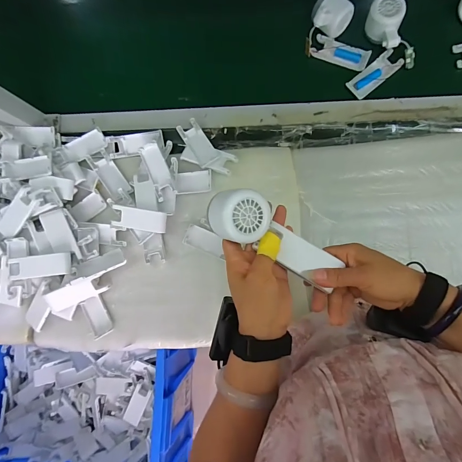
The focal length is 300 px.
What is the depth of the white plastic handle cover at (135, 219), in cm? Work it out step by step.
Endpoints: (111, 208), (167, 217)
True span ≈ 10.1 cm
Apparent span = √((167 - 111)² + (217 - 208)²) = 57 px
Distance = focal length · true span / apparent span = 300 · 10.1 / 57 = 53.2 cm
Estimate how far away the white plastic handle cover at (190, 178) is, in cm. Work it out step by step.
Endpoints: (172, 175), (211, 175)
True span ≈ 7.1 cm
Apparent span = 211 - 172 = 39 px
Distance = focal length · true span / apparent span = 300 · 7.1 / 39 = 54.6 cm
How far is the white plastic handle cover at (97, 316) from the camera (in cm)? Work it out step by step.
Endpoints: (89, 297), (106, 335)
True span ≈ 7.4 cm
Apparent span = √((106 - 89)² + (335 - 297)²) = 42 px
Distance = focal length · true span / apparent span = 300 · 7.4 / 42 = 52.9 cm
